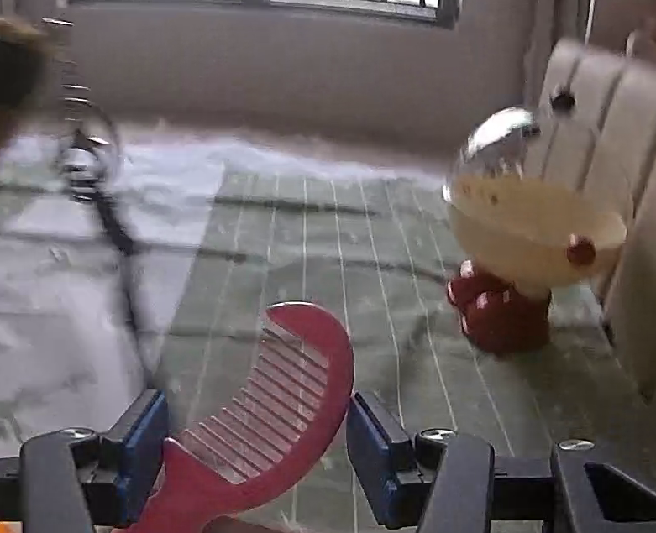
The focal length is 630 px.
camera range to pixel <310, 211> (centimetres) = 101.0
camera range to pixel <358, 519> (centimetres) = 46.7
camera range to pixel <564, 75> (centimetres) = 107.7
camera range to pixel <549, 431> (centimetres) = 58.1
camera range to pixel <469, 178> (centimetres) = 69.1
